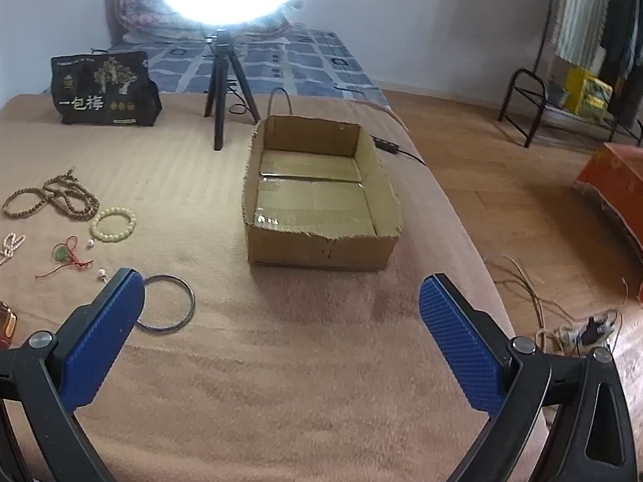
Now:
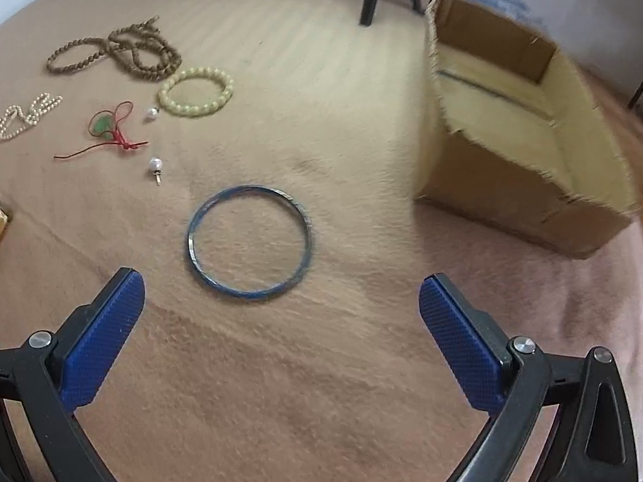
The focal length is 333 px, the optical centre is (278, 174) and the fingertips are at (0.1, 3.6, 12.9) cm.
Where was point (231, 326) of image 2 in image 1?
[162, 345]
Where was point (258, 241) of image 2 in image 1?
[166, 302]
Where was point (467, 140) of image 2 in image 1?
[255, 228]
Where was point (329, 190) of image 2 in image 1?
[199, 269]
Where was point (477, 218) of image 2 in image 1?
[291, 265]
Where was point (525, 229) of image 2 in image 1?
[326, 264]
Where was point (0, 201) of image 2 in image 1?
[9, 307]
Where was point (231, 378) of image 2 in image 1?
[168, 370]
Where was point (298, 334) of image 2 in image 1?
[196, 342]
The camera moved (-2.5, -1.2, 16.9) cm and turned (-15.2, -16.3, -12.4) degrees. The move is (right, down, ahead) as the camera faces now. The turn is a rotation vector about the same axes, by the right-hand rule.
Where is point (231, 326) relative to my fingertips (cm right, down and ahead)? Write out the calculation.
Same point in image 1: (162, 345)
Lens distortion: too large to triangulate
Estimated depth ≈ 15.2 cm
Right of the camera ≈ -2.4 cm
Down from the camera ≈ 7.6 cm
Offset = (right, down, depth) − fingertips = (-2.4, 7.6, 15.2) − (0.1, 3.6, 12.9) = (-2.5, 4.0, 2.3) cm
Between the fingers? no
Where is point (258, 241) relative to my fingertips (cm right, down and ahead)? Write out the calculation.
Same point in image 1: (166, 302)
Lens distortion: too large to triangulate
Estimated depth ≈ 18.2 cm
Right of the camera = (x − centre x) × depth ÷ focal length = (258 − 278) × 18.2 ÷ 333 = -1.1 cm
Down from the camera = (y − centre y) × depth ÷ focal length = (241 − 174) × 18.2 ÷ 333 = 3.7 cm
Offset = (right, down, depth) − fingertips = (-1.1, 3.7, 18.2) − (0.1, 3.6, 12.9) = (-1.2, 0.1, 5.3) cm
Between the fingers? no
